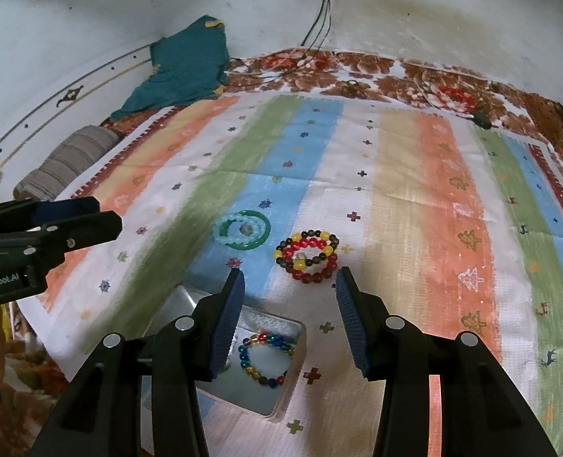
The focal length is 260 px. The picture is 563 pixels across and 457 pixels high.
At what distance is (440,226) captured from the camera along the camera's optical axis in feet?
1.096

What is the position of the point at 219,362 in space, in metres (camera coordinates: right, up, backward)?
(-0.022, -0.046, -0.077)

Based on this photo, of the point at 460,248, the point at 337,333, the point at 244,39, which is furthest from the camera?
the point at 244,39

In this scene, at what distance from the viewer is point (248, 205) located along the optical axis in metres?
0.413

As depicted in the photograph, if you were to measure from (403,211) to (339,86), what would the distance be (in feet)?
1.871

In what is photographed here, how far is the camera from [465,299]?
0.258 meters

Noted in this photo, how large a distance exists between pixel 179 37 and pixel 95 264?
1120mm

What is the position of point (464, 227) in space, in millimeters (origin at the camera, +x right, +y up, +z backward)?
(286, -2, -326)

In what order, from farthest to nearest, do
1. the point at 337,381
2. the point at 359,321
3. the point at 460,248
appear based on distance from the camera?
the point at 460,248
the point at 337,381
the point at 359,321

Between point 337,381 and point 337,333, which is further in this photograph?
point 337,333

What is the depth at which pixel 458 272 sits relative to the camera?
0.283m

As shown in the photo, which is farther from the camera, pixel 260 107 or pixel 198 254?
pixel 260 107

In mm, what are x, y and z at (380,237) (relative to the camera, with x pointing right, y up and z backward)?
(137, -14, -337)

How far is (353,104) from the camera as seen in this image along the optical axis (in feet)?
2.087

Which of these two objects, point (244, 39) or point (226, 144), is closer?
point (226, 144)

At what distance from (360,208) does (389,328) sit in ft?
1.034

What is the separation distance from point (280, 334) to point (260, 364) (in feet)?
0.138

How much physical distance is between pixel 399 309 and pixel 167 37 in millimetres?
1487

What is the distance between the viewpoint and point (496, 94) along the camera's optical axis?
0.571m

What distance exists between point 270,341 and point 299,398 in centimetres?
7.1

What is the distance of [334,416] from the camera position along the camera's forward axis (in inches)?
7.70

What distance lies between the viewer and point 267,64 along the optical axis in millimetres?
875

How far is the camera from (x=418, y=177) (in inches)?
16.15
